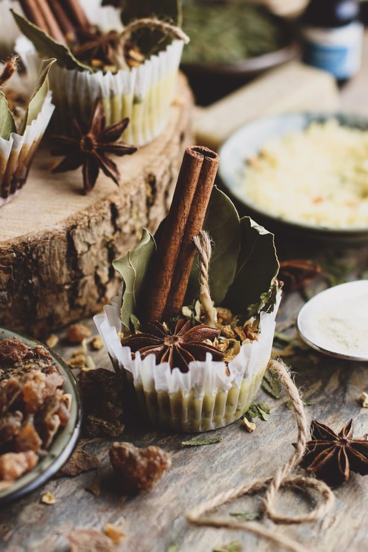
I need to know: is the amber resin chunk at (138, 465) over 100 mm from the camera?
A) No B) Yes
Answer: B
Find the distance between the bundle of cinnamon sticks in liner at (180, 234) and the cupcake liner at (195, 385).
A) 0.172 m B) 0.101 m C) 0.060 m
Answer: C
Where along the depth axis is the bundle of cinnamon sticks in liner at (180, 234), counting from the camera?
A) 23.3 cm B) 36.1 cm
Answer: B
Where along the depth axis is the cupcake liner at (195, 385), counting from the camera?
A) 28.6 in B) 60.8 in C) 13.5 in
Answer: C
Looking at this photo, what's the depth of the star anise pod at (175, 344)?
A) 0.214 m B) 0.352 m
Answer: B
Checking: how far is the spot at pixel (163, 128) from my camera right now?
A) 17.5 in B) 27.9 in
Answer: A
